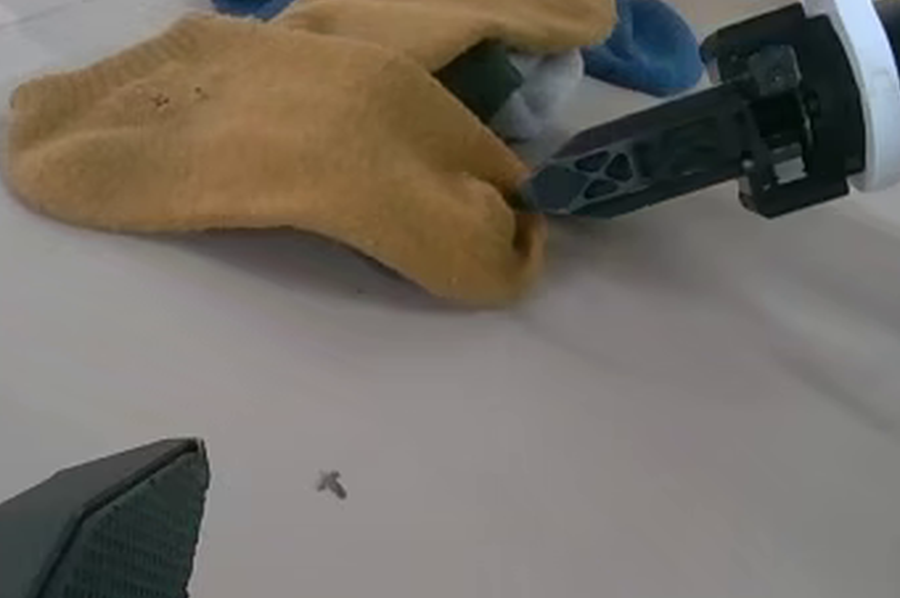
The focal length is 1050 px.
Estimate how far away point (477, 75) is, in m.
0.366
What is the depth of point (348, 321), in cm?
29.8
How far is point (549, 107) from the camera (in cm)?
39.6
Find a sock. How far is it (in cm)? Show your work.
Position in the image: (226, 125)
Endpoints: (17, 90), (515, 191)
Apparent size = sqrt((515 - 17)**2 + (191 - 90)**2) = 508 px
Physical size ~ 15.9 cm
Distance from the camera = focal length * physical size / apparent size = 1050 * 15.9 / 508 = 32.9 cm
